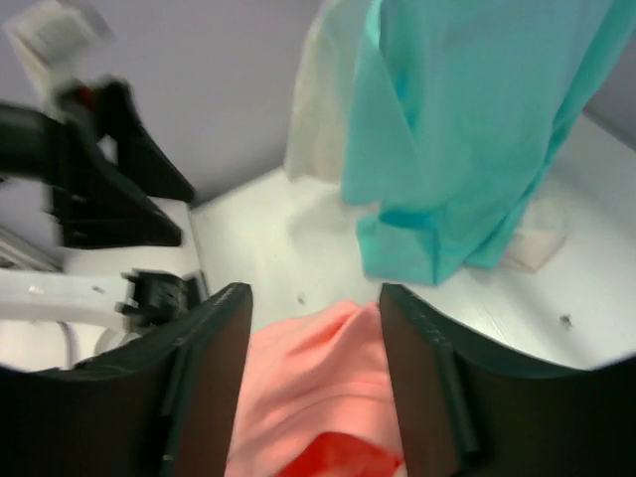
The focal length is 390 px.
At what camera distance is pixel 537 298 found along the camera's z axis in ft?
1.693

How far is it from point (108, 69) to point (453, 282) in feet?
1.933

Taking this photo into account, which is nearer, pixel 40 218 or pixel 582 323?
pixel 582 323

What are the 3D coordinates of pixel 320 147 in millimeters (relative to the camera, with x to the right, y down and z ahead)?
(8, -120, 529)

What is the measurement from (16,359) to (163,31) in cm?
61.7

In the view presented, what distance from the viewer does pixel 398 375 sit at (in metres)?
0.117

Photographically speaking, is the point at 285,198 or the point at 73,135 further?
the point at 285,198

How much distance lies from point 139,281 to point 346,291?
0.292 meters

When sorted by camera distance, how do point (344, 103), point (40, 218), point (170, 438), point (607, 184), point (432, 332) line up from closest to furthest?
point (170, 438), point (432, 332), point (344, 103), point (607, 184), point (40, 218)

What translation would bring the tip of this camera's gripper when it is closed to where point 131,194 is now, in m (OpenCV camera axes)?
(-0.132, -0.052, 0.133)

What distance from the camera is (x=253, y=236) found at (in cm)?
70.2

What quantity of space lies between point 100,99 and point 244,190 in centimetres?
46.7

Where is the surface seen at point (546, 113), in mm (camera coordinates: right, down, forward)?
(269, -143, 449)

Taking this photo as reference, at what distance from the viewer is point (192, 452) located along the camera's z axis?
3.25 inches

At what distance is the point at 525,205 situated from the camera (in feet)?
1.769

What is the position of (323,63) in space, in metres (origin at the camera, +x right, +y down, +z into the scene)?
(0.010, -0.194, 0.436)

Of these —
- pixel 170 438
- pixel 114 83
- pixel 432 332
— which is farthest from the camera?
pixel 114 83

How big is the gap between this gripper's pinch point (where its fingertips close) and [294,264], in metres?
0.500

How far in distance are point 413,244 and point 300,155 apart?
201 mm

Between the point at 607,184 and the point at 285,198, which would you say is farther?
the point at 285,198

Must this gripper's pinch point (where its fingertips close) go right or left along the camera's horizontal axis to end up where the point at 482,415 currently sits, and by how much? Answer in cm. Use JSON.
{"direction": "right", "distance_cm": 2.5}

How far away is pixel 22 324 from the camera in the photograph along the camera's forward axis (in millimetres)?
731

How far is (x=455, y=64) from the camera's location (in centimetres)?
33.7

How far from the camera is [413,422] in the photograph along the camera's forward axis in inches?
3.95

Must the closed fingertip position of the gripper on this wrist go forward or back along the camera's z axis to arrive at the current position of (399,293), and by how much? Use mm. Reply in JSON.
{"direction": "back", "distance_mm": 23}

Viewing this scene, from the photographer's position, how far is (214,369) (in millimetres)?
100

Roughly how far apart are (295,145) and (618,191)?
47.4 centimetres
